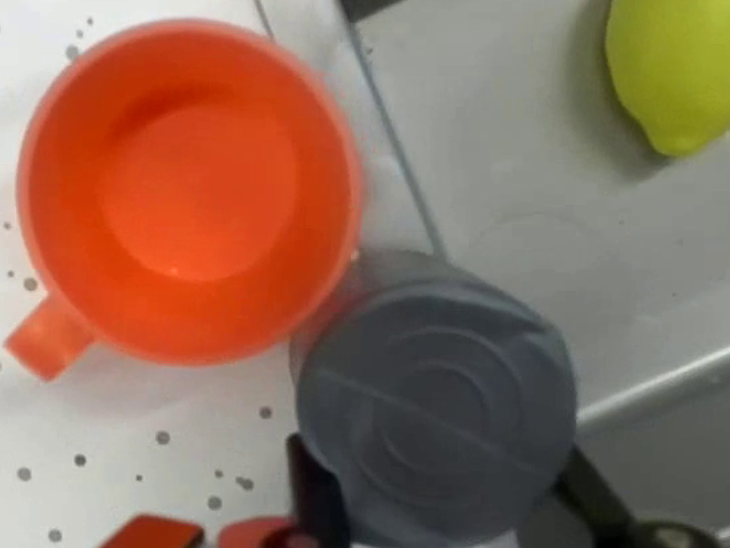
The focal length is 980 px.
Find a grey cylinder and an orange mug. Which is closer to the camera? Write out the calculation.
Grey cylinder: at (445, 394), depth ~ 14.6 cm
Orange mug: at (188, 194), depth ~ 19.9 cm
Depths: 14.6 < 19.9
Answer: grey cylinder
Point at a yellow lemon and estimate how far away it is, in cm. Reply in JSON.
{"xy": [693, 34], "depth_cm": 23.0}
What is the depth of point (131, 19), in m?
0.20
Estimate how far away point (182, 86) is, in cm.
18.7
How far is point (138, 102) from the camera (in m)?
0.19
